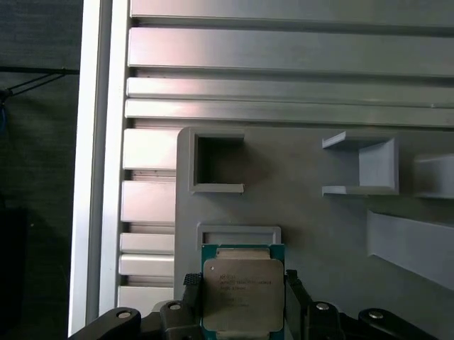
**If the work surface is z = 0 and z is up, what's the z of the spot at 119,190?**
It's 0.000 m up.

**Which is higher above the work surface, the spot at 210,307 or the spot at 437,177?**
It's the spot at 210,307.

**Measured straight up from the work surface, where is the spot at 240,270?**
It's 0.066 m up.

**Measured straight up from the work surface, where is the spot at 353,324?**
It's 0.101 m up.

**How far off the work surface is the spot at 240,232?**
It's 0.020 m up.

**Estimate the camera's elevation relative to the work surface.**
It's 0.215 m up.

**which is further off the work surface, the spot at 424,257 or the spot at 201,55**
The spot at 424,257 is higher.

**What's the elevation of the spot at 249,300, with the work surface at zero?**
Its height is 0.068 m.

